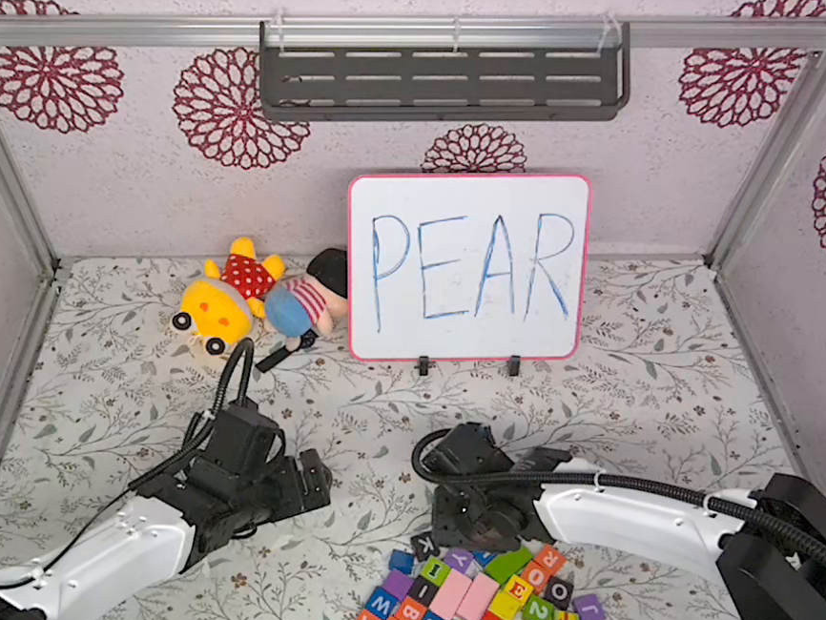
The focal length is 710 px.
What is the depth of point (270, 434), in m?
0.718
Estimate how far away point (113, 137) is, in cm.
108.7
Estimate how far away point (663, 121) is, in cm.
108.4
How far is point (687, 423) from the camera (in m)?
1.032
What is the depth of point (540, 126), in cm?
109.3
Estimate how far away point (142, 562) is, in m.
0.567
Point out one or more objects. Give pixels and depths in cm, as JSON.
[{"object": "yellow E block", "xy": [507, 603], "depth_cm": 84.6}, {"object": "pink striped plush doll", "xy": [316, 299], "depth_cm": 108.8}, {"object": "pink framed whiteboard", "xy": [441, 266], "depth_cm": 103.4}, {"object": "blue W block", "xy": [381, 603], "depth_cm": 85.6}, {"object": "yellow plush toy", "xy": [218, 308], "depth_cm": 107.6}, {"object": "orange R block", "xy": [548, 561], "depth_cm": 88.7}]
